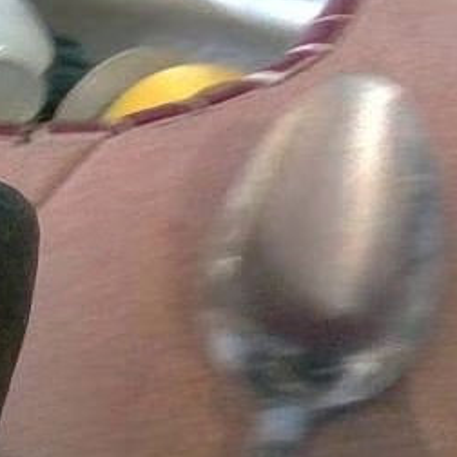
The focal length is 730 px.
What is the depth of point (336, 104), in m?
0.137
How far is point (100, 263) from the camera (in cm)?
14.2
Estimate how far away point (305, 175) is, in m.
0.130
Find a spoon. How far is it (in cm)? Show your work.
Location: (325, 238)
Edges: (209, 347), (414, 351)
Size in pixels = sqrt((414 - 209)^2 + (351 - 347)^2) = 205 px
Actual size ≈ 3.5 cm
Distance = focal length * actual size / size in pixels = 730 * 3.5 / 205 = 12.5 cm
